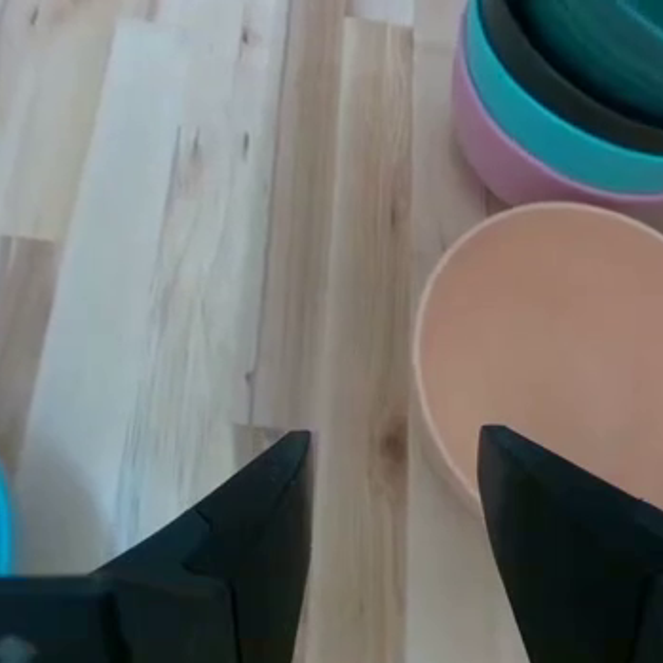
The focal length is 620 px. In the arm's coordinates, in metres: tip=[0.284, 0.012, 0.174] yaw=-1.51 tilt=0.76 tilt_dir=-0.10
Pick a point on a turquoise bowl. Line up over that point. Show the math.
Turquoise bowl: pixel (510, 95)
Where the gripper would land: (301, 546)
Offset right in the image ≈ 0.082 m
Offset up in the image ≈ 0.184 m
Image right, in the arm's axes = (cos(yaw), sin(yaw)) = (cos(-1.51), sin(-1.51)) = (0.061, -0.998)
Image up, in the arm's axes = (-sin(yaw), cos(yaw)) = (0.998, 0.061)
Move = offset right × image right + offset up × image up = 0.082 × (0.061, -0.998) + 0.184 × (0.998, 0.061) = (0.189, -0.071) m
Target = tip + move = (0.284, 0.012) + (0.189, -0.071) = (0.473, -0.059) m
Distance to move = √(0.189² + (-0.071)²) = 0.202 m
Lined up already (within 0.02 m)? 0.202 ≥ 0.02, so no
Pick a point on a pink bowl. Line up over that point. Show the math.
Pink bowl: pixel (498, 158)
Where the gripper would land: (301, 546)
Offset right in the image ≈ 0.090 m
Offset up in the image ≈ 0.180 m
Image right, in the arm's axes = (cos(yaw), sin(yaw)) = (cos(-1.51), sin(-1.51)) = (0.061, -0.998)
Image up, in the arm's axes = (-sin(yaw), cos(yaw)) = (0.998, 0.061)
Move = offset right × image right + offset up × image up = 0.090 × (0.061, -0.998) + 0.180 × (0.998, 0.061) = (0.185, -0.079) m
Target = tip + move = (0.284, 0.012) + (0.185, -0.079) = (0.469, -0.067) m
Distance to move = √(0.185² + (-0.079)²) = 0.201 m
Lined up already (within 0.02 m)? 0.201 ≥ 0.02, so no
